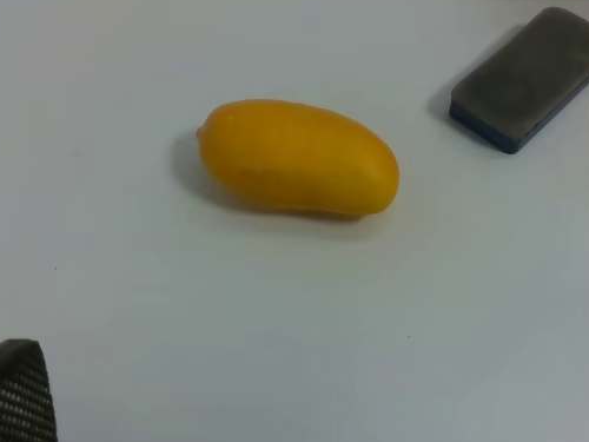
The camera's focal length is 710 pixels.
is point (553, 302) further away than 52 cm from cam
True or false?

False

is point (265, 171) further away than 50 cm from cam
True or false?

False

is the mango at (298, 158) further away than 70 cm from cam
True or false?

False

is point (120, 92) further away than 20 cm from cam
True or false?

True

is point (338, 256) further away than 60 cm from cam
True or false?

False

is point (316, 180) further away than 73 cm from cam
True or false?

False

